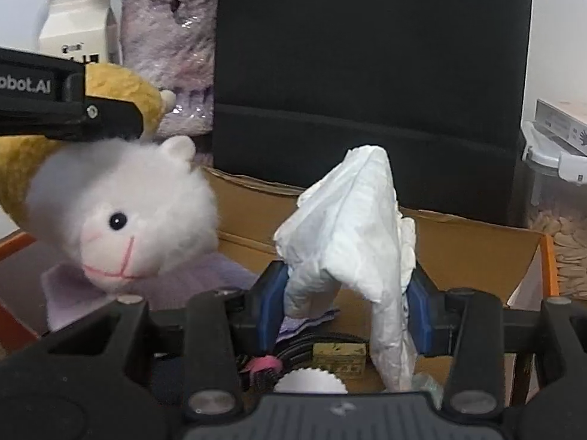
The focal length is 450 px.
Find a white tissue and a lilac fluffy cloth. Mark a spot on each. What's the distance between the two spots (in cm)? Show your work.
White tissue: at (348, 236), depth ≈ 11.6 cm
Lilac fluffy cloth: at (72, 295), depth ≈ 17.6 cm
Gap in the image plane ≈ 13.8 cm
Depth gap = 17.6 - 11.6 = 6.0 cm
Distance = sqrt(gap in the image plane^2 + depth gap^2) = sqrt(13.8^2 + 6.0^2) = 15.0 cm
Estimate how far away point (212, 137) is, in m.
0.382
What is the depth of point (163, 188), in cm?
15.0
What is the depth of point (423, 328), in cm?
9.7
